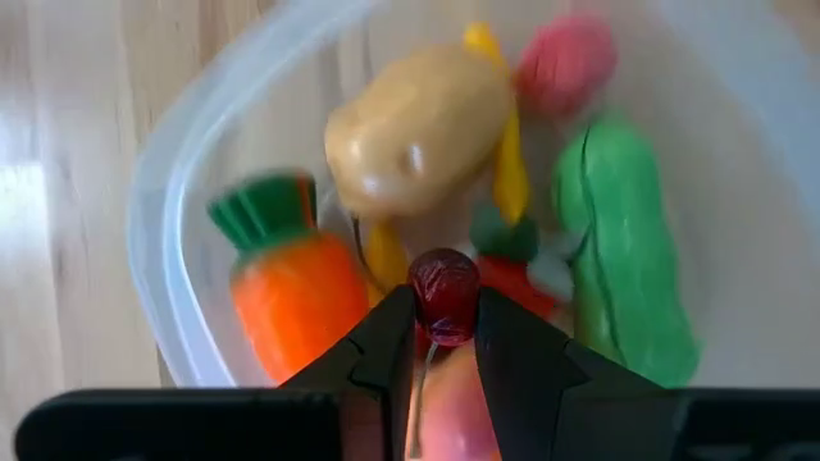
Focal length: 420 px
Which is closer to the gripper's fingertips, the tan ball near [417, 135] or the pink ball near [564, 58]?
tan ball

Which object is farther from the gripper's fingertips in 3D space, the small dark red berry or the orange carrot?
orange carrot

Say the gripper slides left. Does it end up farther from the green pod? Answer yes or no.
Yes.

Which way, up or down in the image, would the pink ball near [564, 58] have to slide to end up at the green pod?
down

